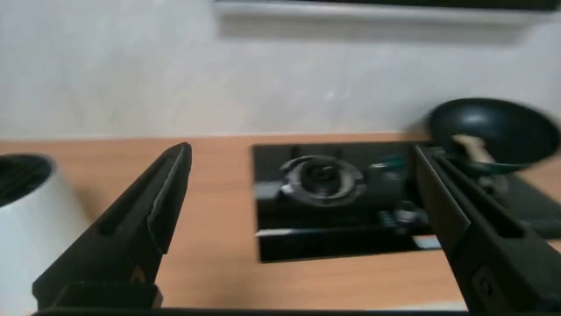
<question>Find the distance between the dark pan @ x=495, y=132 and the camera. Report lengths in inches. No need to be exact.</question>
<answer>28 in</answer>
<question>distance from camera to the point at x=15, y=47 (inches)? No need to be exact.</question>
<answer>28 in</answer>
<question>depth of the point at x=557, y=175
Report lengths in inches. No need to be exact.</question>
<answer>27 in</answer>
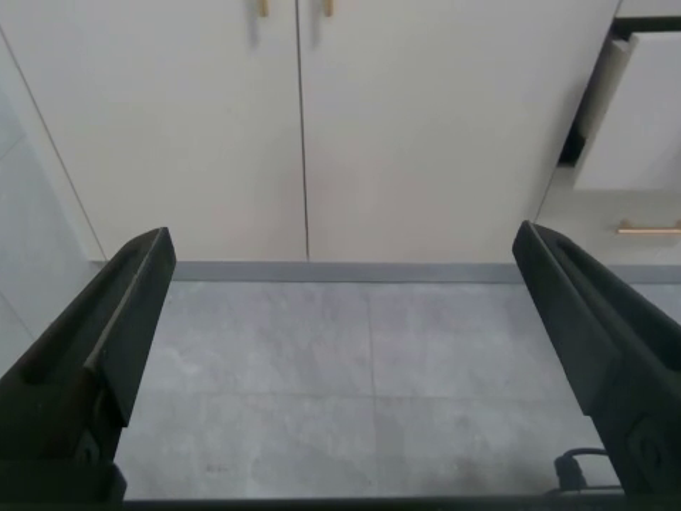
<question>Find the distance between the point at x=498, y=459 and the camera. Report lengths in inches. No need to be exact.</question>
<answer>29 in</answer>
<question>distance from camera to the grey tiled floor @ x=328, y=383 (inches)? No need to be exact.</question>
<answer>33 in</answer>
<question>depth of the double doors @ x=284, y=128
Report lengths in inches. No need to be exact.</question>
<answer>27 in</answer>
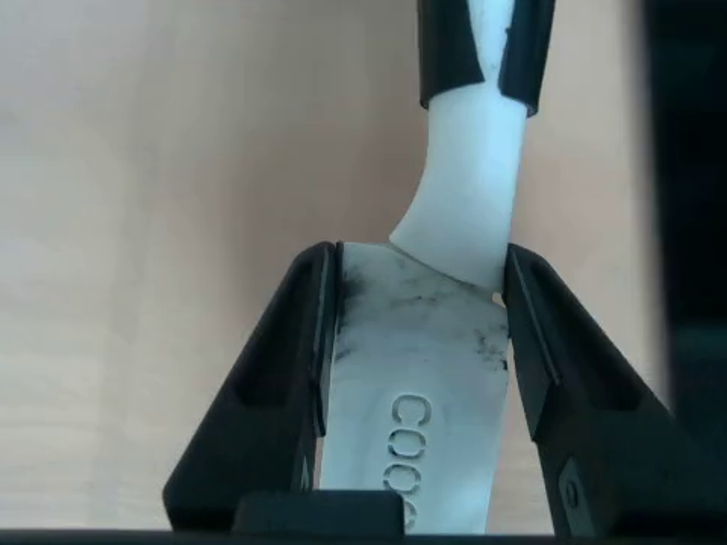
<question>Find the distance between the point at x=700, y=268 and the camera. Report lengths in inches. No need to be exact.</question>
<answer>7 in</answer>
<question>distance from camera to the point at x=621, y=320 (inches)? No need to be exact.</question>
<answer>7 in</answer>
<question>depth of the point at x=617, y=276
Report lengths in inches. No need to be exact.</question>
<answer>7 in</answer>
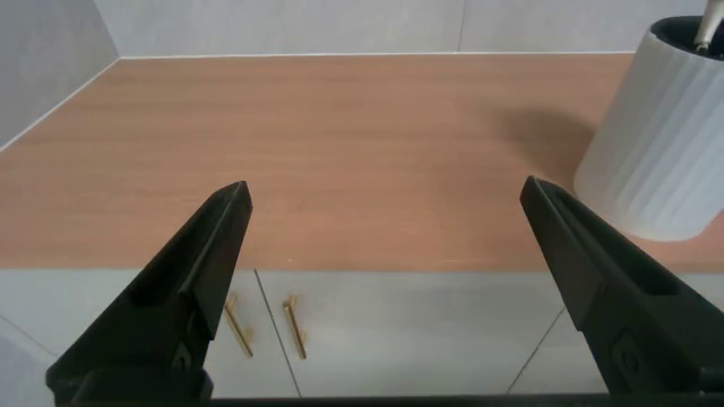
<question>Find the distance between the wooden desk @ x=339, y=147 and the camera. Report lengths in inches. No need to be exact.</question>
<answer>22 in</answer>
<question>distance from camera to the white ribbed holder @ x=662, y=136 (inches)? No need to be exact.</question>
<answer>13 in</answer>
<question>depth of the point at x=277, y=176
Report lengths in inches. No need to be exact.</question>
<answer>20 in</answer>
